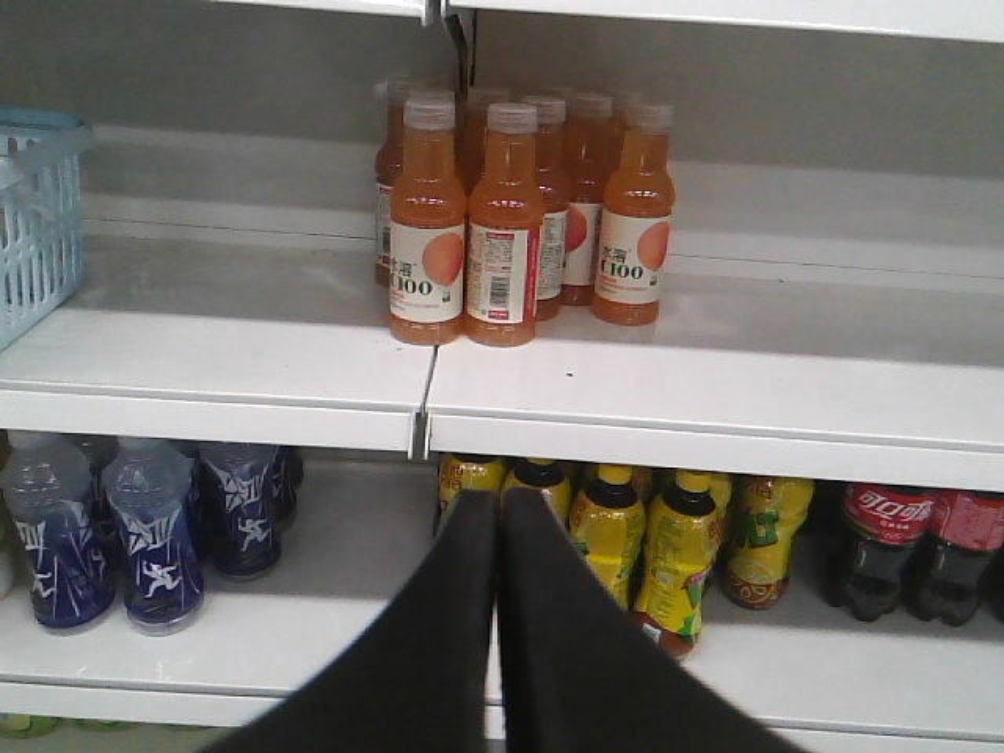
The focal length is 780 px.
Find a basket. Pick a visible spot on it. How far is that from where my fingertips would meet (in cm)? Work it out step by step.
Where the fingertips would meet: at (498, 546), depth ≈ 12.0 cm
Basket: at (40, 141), depth ≈ 58.5 cm
Ahead = object depth − fingertip depth = 58.5 − 12.0 = 46.5 cm
Right of the fingertips ≈ -34.2 cm
Down from the fingertips ≈ -18.8 cm
Straight-line distance = √(ahead² + right² + down²) = √(46.5² + (-34.2)² + (-18.8)²) = 60.7 cm
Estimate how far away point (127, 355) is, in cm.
60.9
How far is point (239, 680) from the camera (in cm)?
70.0
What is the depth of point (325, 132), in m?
0.814
